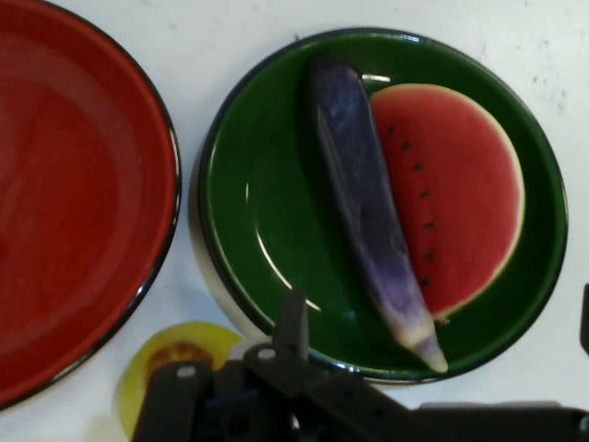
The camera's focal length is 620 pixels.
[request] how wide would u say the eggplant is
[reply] around 3.0cm
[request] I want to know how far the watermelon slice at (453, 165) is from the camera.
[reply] around 36.6cm
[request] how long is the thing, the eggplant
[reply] around 18.1cm
